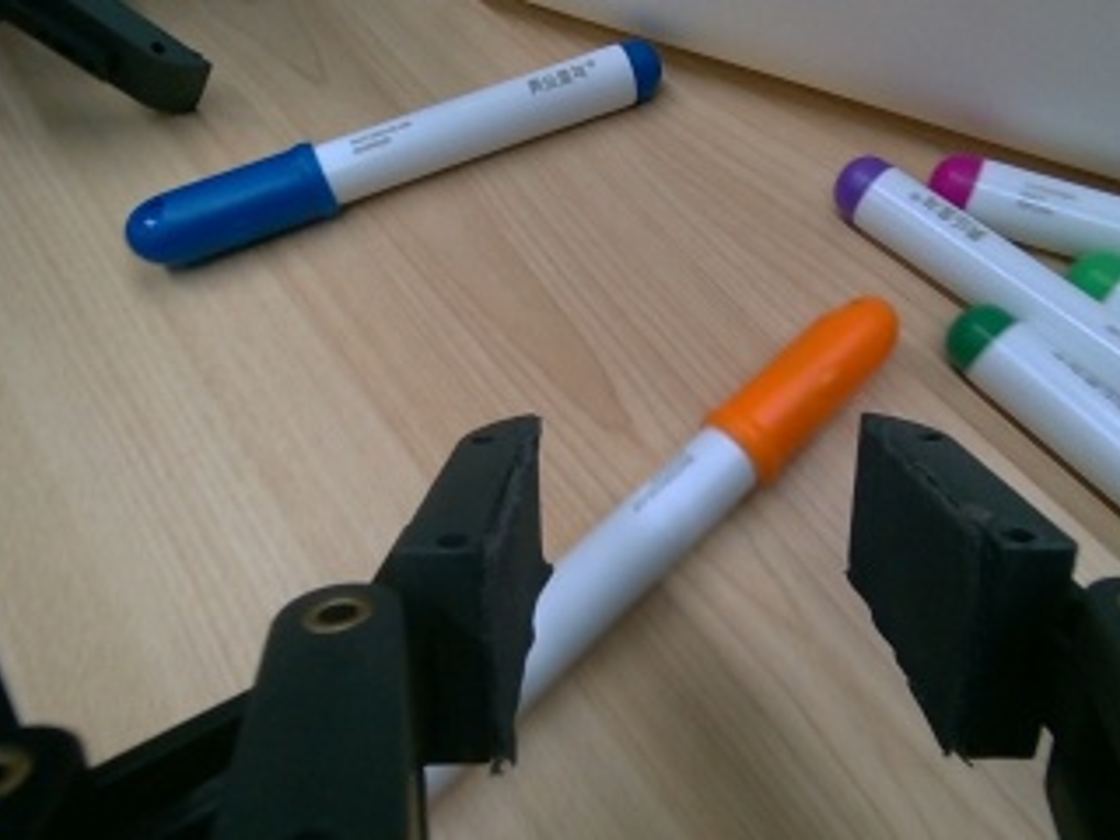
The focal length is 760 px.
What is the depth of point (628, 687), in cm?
13.5
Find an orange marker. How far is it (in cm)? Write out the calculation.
Position in the image: (764, 425)
Edges: (668, 467), (719, 520)
Size in pixels = sqrt((719 - 668)^2 + (520 - 467)^2) = 74 px
Actual size: about 1.4 cm
Distance from the camera = focal length * actual size / size in pixels = 760 * 1.4 / 74 = 14.4 cm
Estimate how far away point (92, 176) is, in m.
0.201
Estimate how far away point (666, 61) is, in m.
0.212
